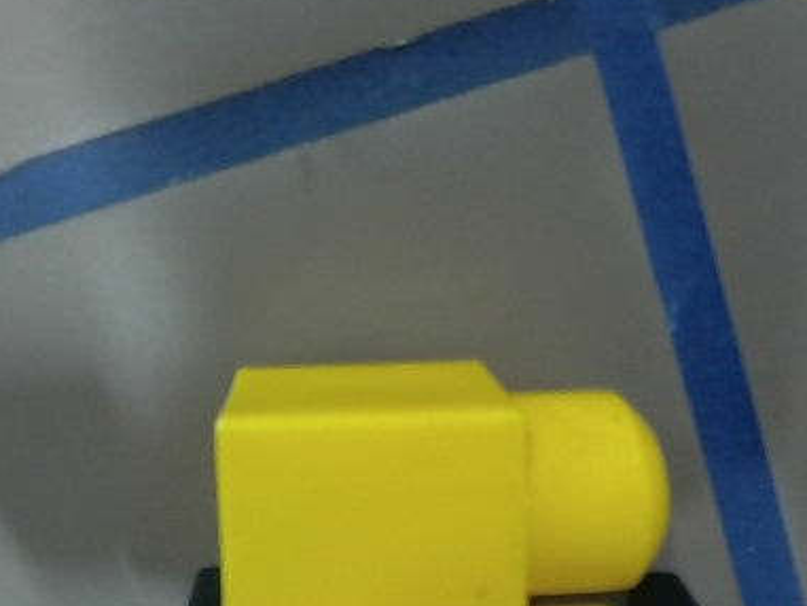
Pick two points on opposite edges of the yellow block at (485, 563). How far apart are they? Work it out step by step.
True size ≈ 5.8 cm
Edges: (223, 563), (649, 563)
Size in the image = 649 − 223 = 426 px
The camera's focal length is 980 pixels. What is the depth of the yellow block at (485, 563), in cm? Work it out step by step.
Depth = focal length × true size ÷ size in the image = 980 × 5.8 ÷ 426 = 13.3 cm
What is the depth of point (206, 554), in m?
0.160
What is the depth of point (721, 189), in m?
0.155
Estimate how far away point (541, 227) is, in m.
0.155
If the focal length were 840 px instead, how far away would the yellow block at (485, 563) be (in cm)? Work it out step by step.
Depth = focal length × true size ÷ size in the image = 840 × 5.8 ÷ 426 = 11.4 cm
